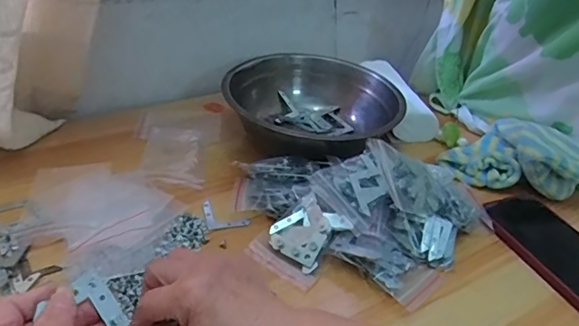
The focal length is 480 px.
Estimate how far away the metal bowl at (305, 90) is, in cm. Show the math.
Edges: (223, 95), (405, 113)
Physical size ≈ 22.6 cm
Size in the image = √((405 − 223)² + (113 − 95)²) = 183 px
Depth = focal length × physical size / size in the image = 480 × 22.6 / 183 = 59.3 cm
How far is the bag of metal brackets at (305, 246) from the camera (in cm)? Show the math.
Edges: (314, 193), (260, 263)
Physical size ≈ 8.0 cm
Size in the image = √((314 − 260)² + (263 − 193)²) = 88 px
Depth = focal length × physical size / size in the image = 480 × 8.0 / 88 = 43.6 cm
